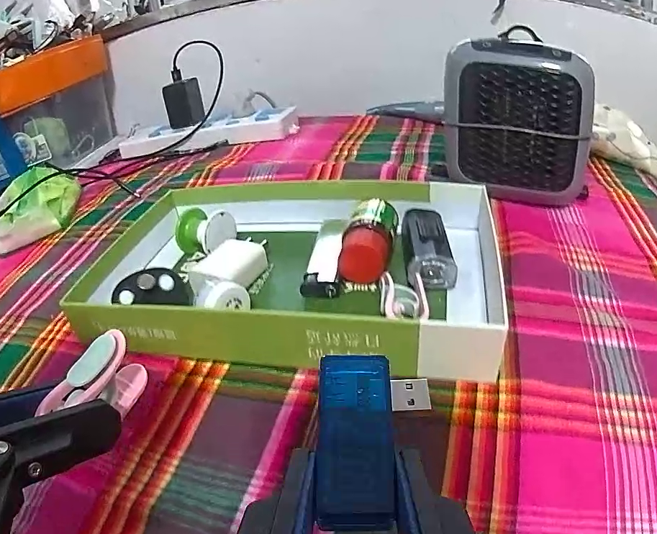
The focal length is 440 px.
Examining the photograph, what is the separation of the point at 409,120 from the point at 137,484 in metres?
0.521

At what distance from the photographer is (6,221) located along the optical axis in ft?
1.232

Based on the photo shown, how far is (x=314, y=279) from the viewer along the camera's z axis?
251 mm

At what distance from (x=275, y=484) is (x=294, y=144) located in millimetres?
421

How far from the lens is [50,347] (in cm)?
24.8

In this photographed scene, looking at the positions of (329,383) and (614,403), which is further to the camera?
(614,403)

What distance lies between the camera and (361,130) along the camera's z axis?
53.1 centimetres

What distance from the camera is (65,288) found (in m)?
0.307

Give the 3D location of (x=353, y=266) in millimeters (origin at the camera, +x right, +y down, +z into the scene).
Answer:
(14, 0, 249)

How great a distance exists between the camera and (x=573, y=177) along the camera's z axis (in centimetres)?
30.1

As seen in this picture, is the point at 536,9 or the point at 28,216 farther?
the point at 536,9

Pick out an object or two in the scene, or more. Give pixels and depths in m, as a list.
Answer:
- plaid tablecloth (604,373): 0.183 m
- box (280,337): 0.198 m

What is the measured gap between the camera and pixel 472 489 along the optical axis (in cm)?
14.5

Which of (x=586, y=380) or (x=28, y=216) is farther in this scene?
(x=28, y=216)

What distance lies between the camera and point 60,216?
1.323 ft

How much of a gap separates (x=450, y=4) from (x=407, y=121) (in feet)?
0.774

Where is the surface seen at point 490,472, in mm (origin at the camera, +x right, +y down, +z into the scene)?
(63, 78, 150)

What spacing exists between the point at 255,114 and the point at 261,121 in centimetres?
4.2
